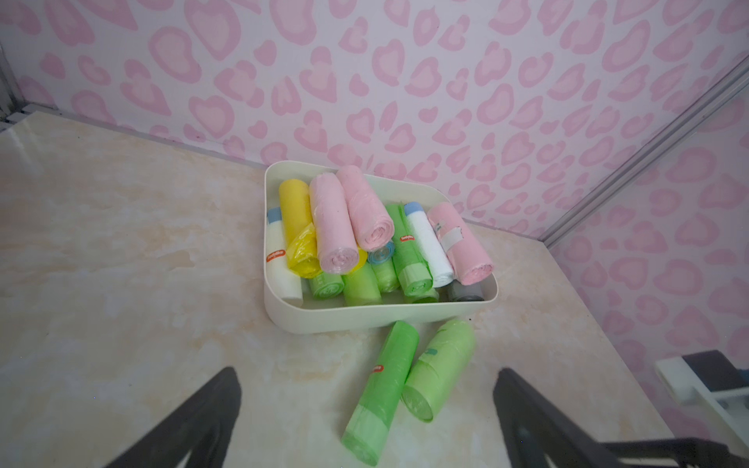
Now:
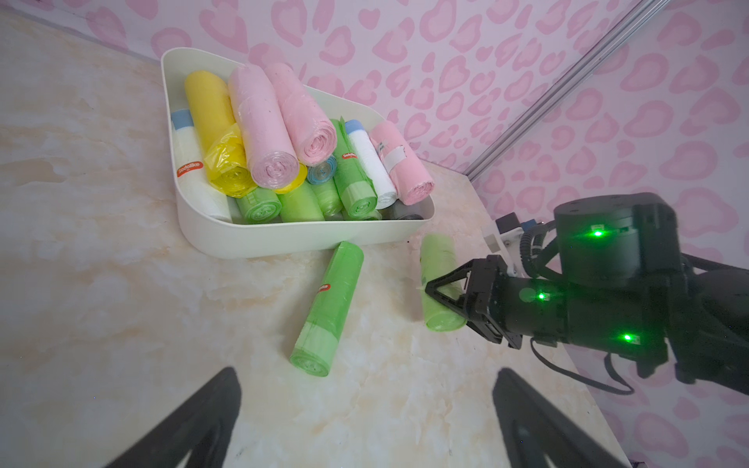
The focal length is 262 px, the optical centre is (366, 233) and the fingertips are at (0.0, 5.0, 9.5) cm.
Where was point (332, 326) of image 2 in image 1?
[383, 412]
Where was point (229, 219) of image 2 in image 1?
[300, 298]
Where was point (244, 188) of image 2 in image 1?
[314, 270]
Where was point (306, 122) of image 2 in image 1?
[367, 218]
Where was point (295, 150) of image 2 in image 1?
[357, 241]
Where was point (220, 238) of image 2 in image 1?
[290, 318]
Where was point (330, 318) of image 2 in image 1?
[381, 402]
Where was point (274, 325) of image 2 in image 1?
[330, 401]
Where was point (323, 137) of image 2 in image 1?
[382, 228]
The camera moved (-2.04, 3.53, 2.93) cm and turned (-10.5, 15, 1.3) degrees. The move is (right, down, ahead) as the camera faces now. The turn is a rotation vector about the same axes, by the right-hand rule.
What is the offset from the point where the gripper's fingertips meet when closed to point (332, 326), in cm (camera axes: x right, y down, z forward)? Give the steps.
Match in image 1: (383, 412)
Lens distortion: small, but non-square pixels can throw off triangulation
Estimated depth ≈ 27.1 cm
Right of the camera ≈ -3.5 cm
Down from the camera ≈ 9.0 cm
Offset = (right, down, depth) - fingertips = (-3.5, 9.0, 27.1) - (0.0, 5.0, 9.5) = (-3.5, 4.0, 17.6) cm
Between the fingers? no
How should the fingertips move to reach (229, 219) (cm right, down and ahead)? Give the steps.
Match in image 1: (300, 298)
Lens distortion: small, but non-square pixels can throw off triangulation
Estimated depth ≈ 27.6 cm
Right of the camera = (x - centre x) · depth / focal length = (229 - 366) · 27.6 / 262 = -14.4 cm
Down from the camera = (y - centre y) · depth / focal length = (219 - 233) · 27.6 / 262 = -1.5 cm
Offset = (right, down, depth) - fingertips = (-14.4, -1.5, 27.6) - (0.0, 5.0, 9.5) = (-14.4, -6.5, 18.1) cm
Between the fingers? no
